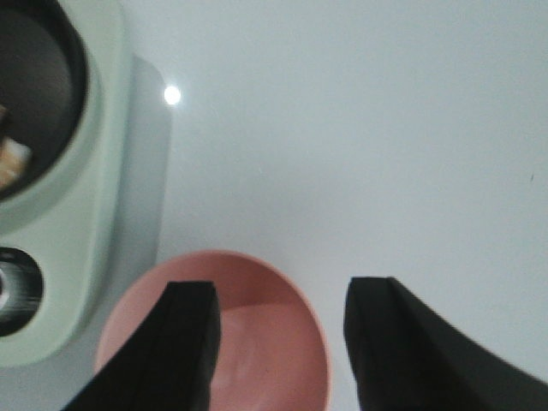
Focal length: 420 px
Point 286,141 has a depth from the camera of 328 mm.
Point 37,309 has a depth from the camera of 245 mm.
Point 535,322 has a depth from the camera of 297 mm.
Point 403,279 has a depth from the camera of 305 mm.
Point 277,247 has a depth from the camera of 306 mm.
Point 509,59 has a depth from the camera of 344 mm.
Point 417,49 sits 347 mm from the camera.
